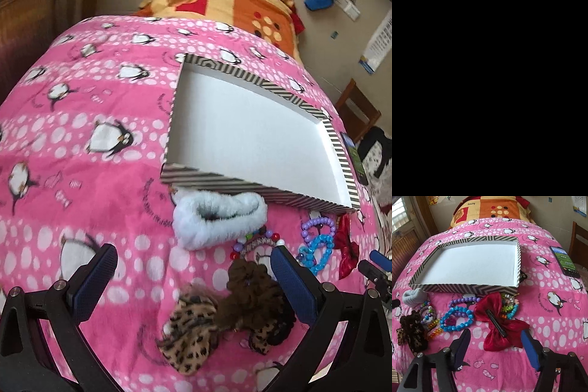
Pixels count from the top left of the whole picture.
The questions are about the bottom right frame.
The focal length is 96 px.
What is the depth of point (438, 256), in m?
0.312
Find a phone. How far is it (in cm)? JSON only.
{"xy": [565, 261], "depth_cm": 23.7}
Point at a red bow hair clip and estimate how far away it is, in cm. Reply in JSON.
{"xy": [497, 325], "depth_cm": 15.3}
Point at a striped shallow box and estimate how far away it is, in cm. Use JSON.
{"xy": [465, 287], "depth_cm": 18.6}
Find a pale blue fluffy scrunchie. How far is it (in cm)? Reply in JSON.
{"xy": [414, 296], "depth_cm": 18.1}
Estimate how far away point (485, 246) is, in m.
0.297
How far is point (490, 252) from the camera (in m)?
0.277
